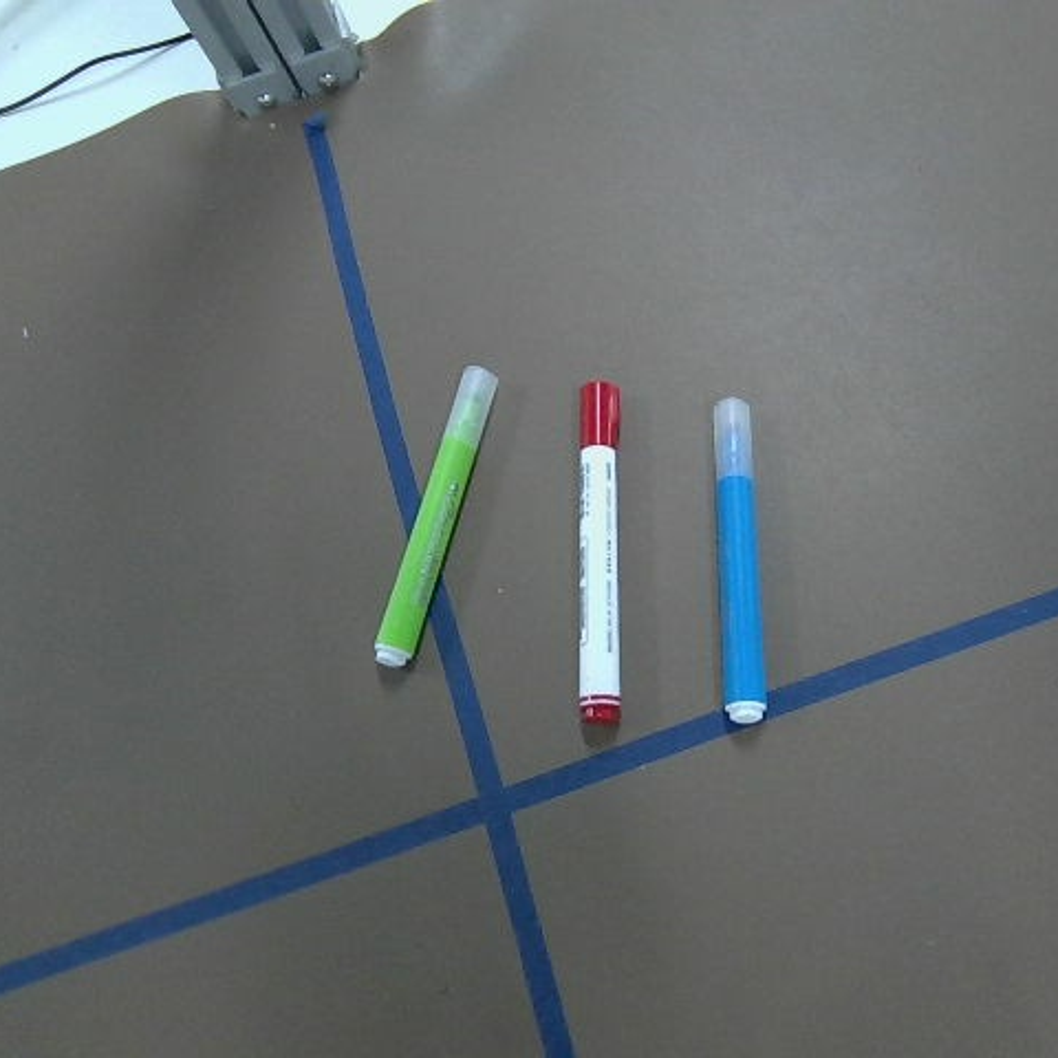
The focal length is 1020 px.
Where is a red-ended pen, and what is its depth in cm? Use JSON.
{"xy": [596, 552], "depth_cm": 40.3}
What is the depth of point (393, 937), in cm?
37.1
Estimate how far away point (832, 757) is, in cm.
37.7
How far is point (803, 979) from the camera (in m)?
0.351
